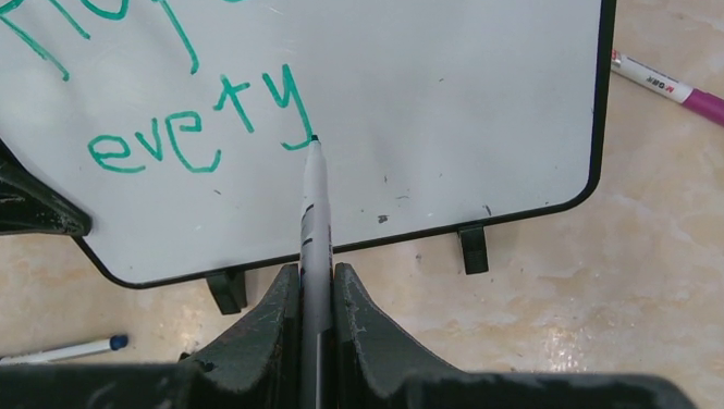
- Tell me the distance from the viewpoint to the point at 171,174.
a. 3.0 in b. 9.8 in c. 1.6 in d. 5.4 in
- b
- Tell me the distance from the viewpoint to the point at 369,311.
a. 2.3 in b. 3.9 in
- b
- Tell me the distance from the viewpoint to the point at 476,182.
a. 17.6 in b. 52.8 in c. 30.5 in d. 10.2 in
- d
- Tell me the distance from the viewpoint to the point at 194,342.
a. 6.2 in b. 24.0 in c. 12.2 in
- c
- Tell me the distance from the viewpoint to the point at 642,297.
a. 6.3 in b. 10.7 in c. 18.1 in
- b
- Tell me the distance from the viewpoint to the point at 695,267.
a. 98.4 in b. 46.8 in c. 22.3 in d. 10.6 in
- d
